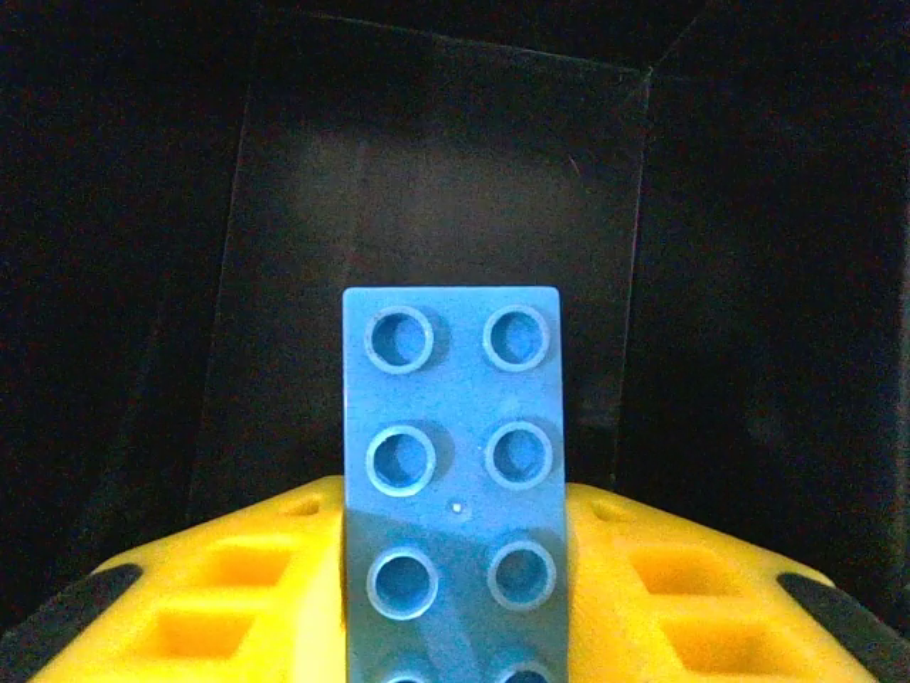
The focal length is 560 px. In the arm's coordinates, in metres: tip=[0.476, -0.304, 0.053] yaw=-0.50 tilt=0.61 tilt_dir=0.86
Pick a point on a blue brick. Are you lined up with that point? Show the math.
Blue brick: pixel (452, 427)
Spot straight below the gripper: (458, 512)
Error right in the picture ~ -0.004 m
Error up in the picture ~ 0.016 m
Picture right, in the arm's axes = (cos(yaw), sin(yaw)) = (cos(-0.50), sin(-0.50)) = (0.878, -0.479)
Picture up, in the arm's axes = (-sin(yaw), cos(yaw)) = (0.479, 0.878)
Move = error right * picture right + error up * picture up = -0.004 * (0.878, -0.479) + 0.016 * (0.479, 0.878) = (0.004, 0.016) m
New position = tip + move = (0.476, -0.304) + (0.004, 0.016) = (0.480, -0.288) m
Length of the move = sqrt(0.004**2 + 0.016**2) = 0.016 m
Lined up (within 0.02 m)? 0.016 < 0.02, so yes
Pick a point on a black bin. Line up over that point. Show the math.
Black bin: pixel (427, 172)
Spot straight below the gripper: (458, 512)
Error right in the picture ~ -0.004 m
Error up in the picture ~ 0.072 m
Picture right, in the arm's axes = (cos(yaw), sin(yaw)) = (cos(-0.50), sin(-0.50)) = (0.878, -0.479)
Picture up, in the arm's axes = (-sin(yaw), cos(yaw)) = (0.479, 0.878)
Move = error right * picture right + error up * picture up = -0.004 * (0.878, -0.479) + 0.072 * (0.479, 0.878) = (0.031, 0.065) m
New position = tip + move = (0.476, -0.304) + (0.031, 0.065) = (0.507, -0.239) m
Length of the move = sqrt(0.031**2 + 0.065**2) = 0.072 m
Lined up before the move (within 0.02 m)? 0.072 >= 0.02, so no
